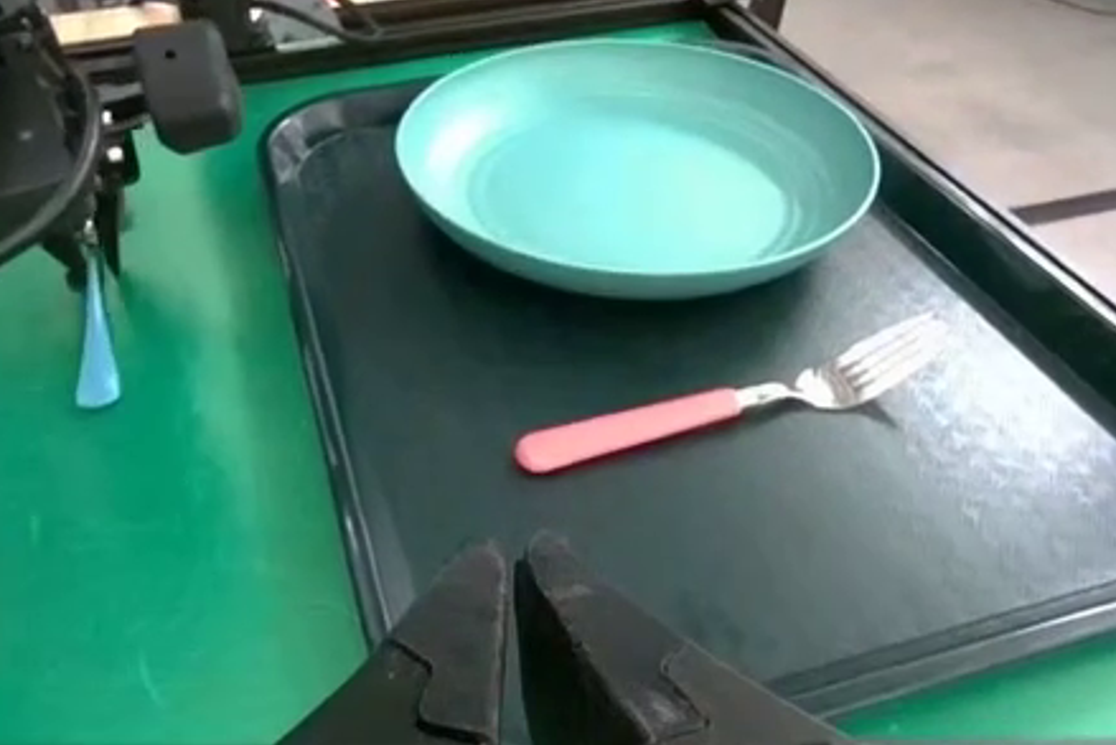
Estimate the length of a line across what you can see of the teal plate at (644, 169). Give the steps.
Physical size ≈ 24.1 cm
Edges: (402, 170), (878, 170)
Size in the image = 878 - 402 = 476 px
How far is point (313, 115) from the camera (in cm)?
51.8
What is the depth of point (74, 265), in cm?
39.7
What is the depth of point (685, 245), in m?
0.43
